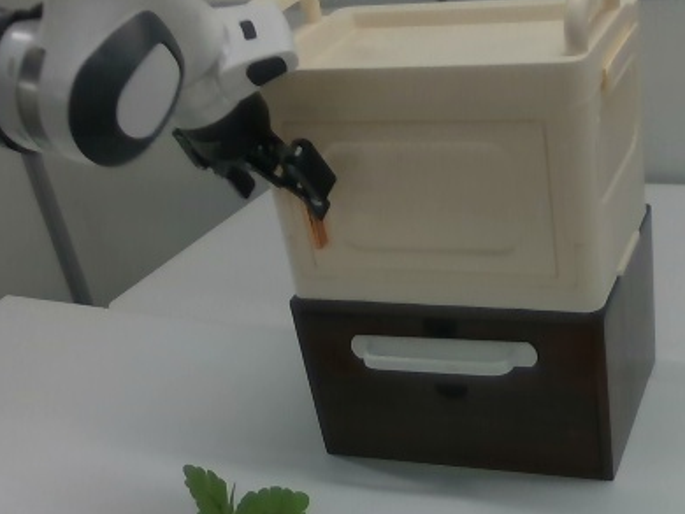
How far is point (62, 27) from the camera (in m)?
0.73
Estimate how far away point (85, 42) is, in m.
0.73
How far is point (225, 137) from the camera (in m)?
0.90
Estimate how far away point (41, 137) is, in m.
0.76
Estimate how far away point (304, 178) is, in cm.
94.8
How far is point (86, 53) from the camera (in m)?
0.73
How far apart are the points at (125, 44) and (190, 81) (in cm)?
9.3
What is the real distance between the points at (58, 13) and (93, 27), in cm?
2.6
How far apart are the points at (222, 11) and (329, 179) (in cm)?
17.2
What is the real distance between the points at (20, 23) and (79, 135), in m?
0.10
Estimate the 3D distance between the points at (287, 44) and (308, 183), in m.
0.13
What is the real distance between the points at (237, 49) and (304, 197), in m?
0.17
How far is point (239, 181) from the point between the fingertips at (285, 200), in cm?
4.8
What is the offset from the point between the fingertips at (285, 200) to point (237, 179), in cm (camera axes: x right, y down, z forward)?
-4.5, -1.9, -0.6
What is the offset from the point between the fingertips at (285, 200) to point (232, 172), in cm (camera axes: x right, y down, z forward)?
-4.8, -2.4, -1.6
